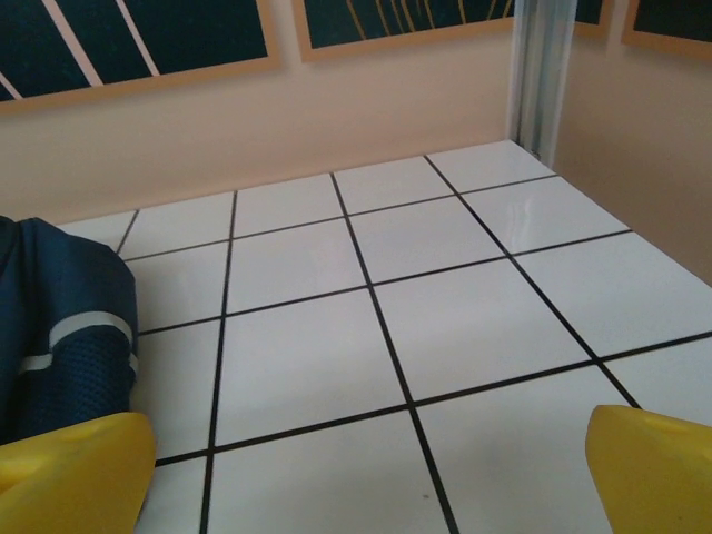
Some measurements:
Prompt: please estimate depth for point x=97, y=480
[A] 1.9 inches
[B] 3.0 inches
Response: B

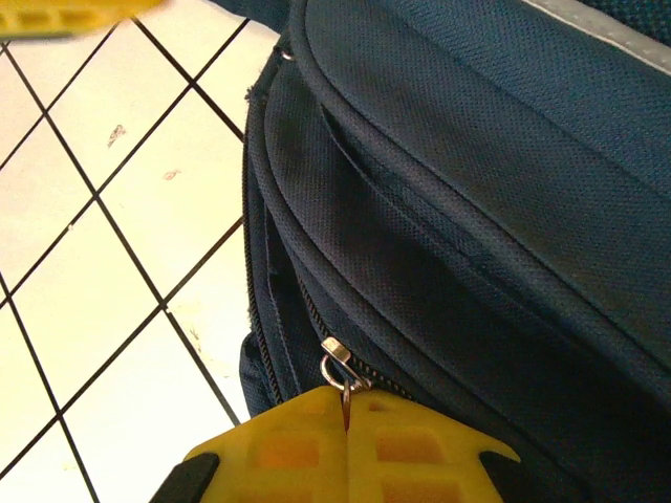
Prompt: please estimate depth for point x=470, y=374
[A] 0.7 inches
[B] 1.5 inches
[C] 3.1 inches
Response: C

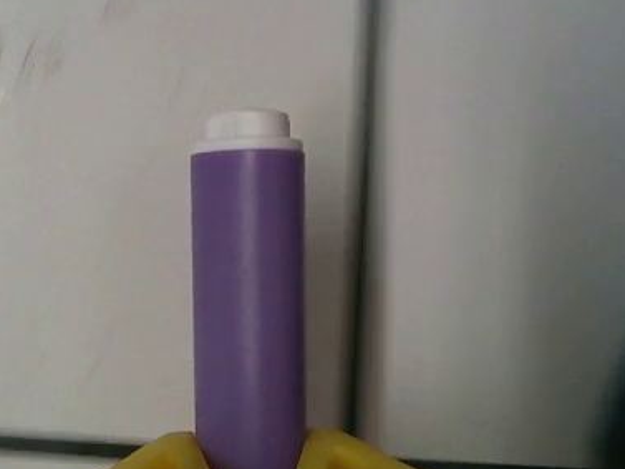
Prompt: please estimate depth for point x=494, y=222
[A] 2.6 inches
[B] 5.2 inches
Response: B

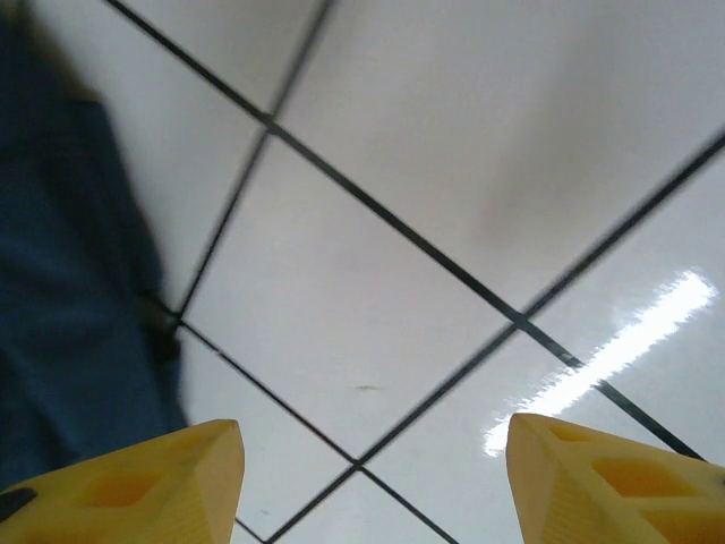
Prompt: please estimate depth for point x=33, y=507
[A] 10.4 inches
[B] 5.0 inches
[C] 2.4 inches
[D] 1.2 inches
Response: C

